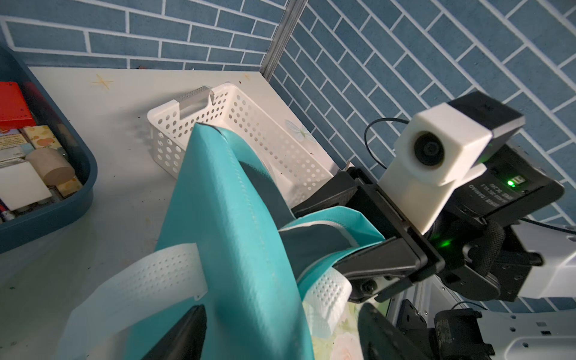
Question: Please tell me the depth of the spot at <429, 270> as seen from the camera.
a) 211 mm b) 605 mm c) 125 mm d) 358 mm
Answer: c)

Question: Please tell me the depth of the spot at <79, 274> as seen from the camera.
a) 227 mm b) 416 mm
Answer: a)

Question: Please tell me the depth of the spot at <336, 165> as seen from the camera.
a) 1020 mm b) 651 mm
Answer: b)

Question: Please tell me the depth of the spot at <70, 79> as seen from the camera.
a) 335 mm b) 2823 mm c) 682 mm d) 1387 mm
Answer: a)

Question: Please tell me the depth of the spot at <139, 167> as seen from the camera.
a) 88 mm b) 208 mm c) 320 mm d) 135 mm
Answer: c)

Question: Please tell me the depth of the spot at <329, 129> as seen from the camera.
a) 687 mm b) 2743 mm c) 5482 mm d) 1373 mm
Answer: a)

